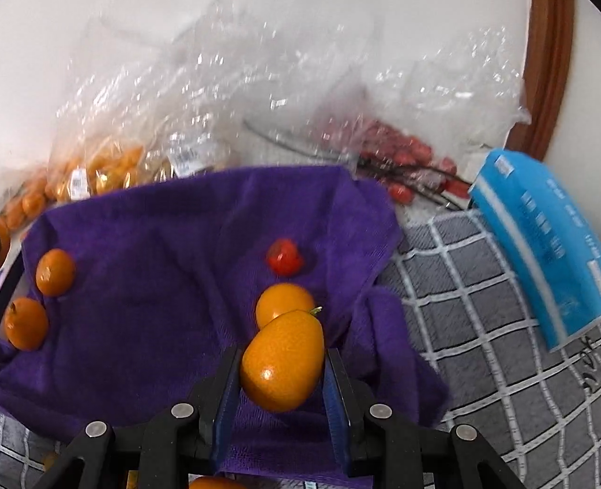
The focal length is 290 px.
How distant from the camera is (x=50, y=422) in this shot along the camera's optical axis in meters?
0.090

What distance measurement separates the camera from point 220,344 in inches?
6.25

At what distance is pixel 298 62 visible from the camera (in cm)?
18.5

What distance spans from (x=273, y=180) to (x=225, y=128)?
7.2 cm

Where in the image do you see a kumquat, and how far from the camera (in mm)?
(282, 360), 95 mm

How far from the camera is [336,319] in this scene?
15.4cm

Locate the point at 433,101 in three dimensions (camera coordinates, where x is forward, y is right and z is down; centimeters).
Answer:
(27.2, 14.9, -16.2)

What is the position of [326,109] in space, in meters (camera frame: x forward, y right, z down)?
(0.214, 0.022, -0.108)

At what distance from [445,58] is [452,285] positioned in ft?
0.856

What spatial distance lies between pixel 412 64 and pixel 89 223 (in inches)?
16.43

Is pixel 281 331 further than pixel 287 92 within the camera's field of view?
No

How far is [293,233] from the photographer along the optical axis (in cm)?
21.3

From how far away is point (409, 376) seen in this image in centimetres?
11.4

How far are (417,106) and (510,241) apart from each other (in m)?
0.181

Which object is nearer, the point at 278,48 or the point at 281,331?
the point at 281,331

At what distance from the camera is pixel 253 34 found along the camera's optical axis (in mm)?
180

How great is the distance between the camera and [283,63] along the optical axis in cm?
18.9

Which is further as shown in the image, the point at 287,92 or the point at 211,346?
the point at 287,92
